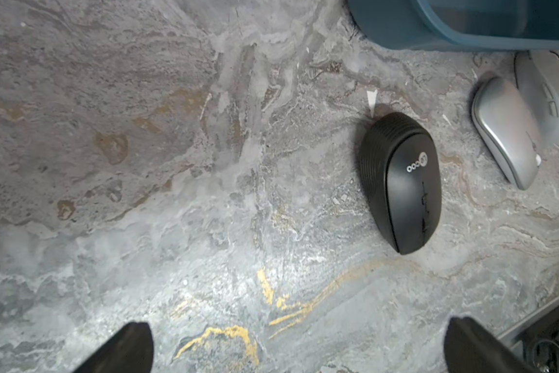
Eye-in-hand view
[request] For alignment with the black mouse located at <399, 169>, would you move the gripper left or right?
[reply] right
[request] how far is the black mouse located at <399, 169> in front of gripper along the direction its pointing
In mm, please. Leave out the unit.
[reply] 119
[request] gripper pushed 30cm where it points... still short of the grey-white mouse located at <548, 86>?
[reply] no
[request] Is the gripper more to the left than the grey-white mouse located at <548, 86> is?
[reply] yes
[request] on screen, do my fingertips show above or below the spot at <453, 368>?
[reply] above
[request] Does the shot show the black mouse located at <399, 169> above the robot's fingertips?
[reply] yes
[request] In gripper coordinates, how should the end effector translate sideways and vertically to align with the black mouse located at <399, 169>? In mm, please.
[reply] 65 to the right; 22 down
